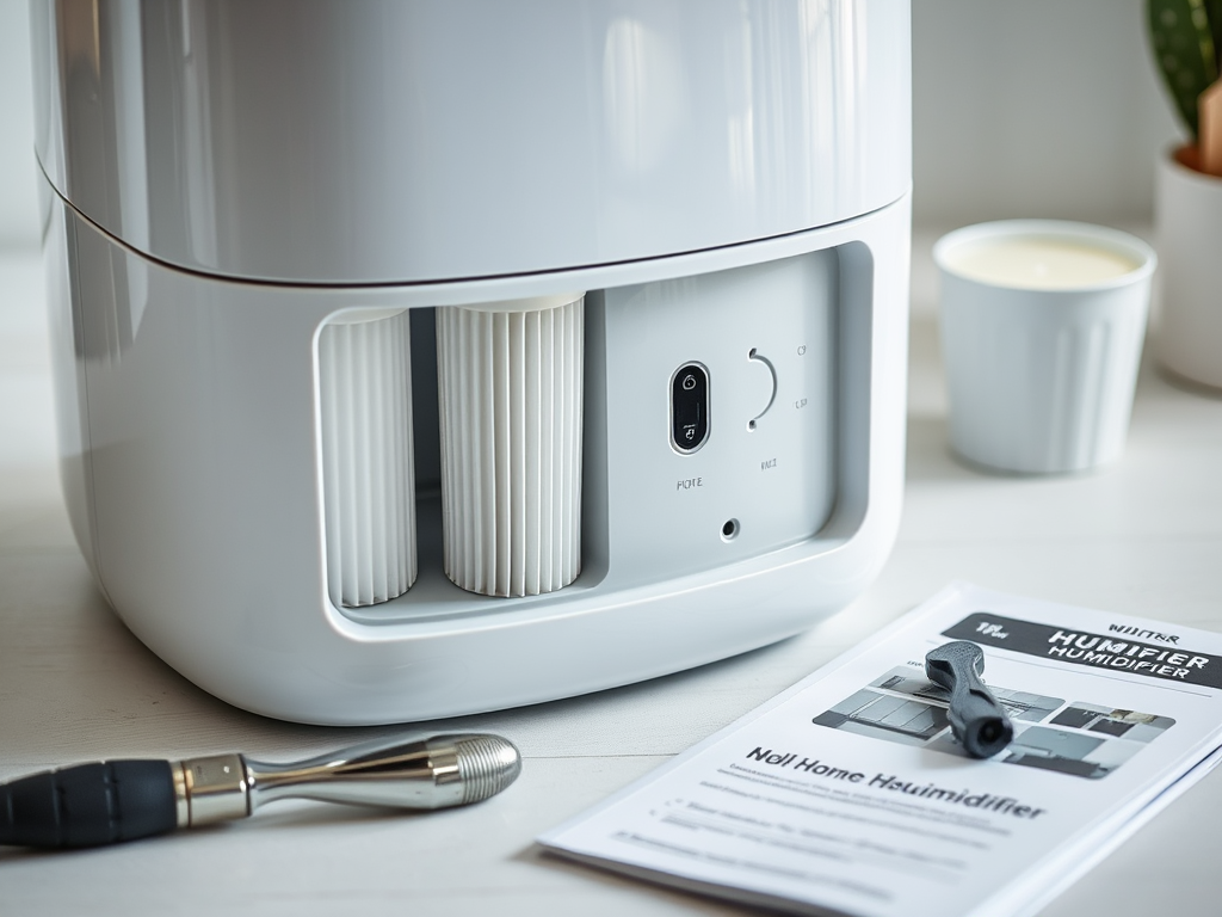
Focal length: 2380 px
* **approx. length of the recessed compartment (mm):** 183
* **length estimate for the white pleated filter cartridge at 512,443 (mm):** 89
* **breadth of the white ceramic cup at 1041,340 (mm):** 77
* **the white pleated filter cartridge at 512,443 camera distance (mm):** 723
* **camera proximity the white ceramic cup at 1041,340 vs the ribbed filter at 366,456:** ribbed filter
